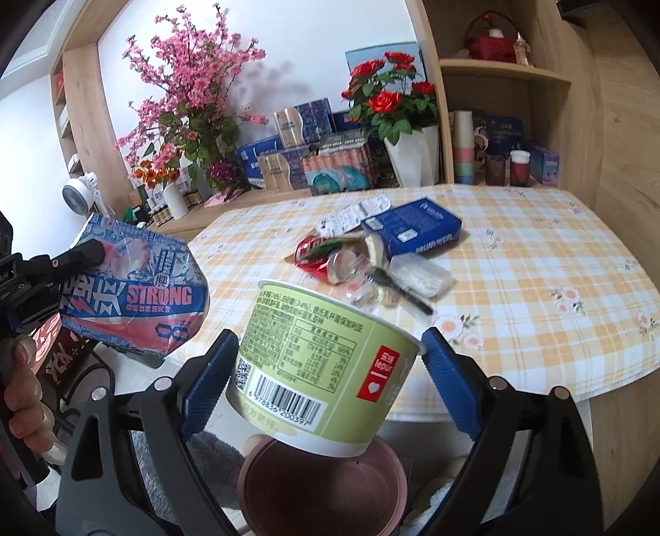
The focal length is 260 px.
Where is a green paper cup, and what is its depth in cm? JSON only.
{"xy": [321, 371], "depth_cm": 7.8}
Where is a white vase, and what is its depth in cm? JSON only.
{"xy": [413, 157], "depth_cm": 63.7}
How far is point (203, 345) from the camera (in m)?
0.346
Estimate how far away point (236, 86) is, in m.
0.946
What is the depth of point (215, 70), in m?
0.674
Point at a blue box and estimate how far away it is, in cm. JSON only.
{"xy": [420, 226], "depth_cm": 41.1}
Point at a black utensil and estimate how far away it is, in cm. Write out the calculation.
Position in the image: (376, 276)
Edges: (370, 271), (432, 308)
Size in pixels = √((432 - 370)² + (308 - 271)²) = 72 px
True size ≈ 9.6 cm
Depth = focal length × true size / size in pixels = 260 × 9.6 / 72 = 34.7 cm
